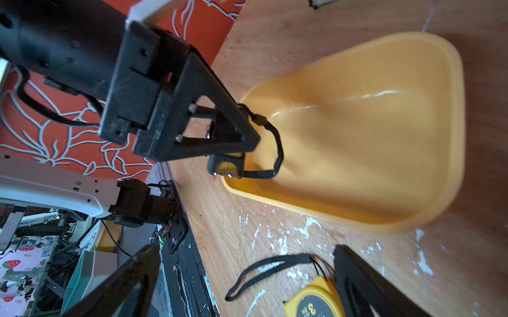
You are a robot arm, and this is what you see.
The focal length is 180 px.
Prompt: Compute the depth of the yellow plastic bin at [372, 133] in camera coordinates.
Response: 20.4 centimetres

